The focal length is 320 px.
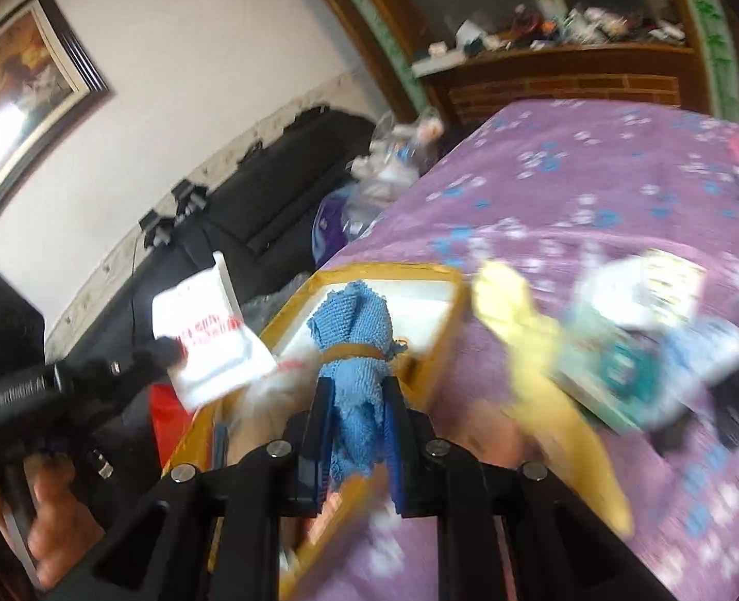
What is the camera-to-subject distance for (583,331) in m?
0.158

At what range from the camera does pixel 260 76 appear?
119.7 centimetres

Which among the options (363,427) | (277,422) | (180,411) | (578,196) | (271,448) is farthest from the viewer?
(180,411)

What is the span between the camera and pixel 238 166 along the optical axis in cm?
125.5

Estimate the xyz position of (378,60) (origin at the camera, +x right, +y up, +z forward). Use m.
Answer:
(0.056, 1.244, 1.303)

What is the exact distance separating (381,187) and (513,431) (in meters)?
1.020

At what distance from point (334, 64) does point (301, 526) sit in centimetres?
193.7

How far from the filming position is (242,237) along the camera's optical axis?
1.103m

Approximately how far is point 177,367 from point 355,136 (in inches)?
54.92

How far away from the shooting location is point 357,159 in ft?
3.792

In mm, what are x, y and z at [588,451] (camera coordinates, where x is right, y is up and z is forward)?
(126, -85, 134)

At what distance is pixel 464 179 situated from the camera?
43.4 cm

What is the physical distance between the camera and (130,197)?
3.245ft

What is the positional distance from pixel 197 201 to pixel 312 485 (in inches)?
49.41

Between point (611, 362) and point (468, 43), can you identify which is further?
point (468, 43)

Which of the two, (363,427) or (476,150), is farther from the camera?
(476,150)

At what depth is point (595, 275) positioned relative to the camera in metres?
0.210

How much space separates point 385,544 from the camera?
0.166m

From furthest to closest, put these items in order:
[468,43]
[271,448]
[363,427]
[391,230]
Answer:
1. [468,43]
2. [391,230]
3. [363,427]
4. [271,448]

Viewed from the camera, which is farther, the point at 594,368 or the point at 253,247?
the point at 253,247

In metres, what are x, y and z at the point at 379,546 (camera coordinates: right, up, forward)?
(0.008, -0.165, 0.166)

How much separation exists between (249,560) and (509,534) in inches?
2.39

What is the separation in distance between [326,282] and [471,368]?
19.6 centimetres
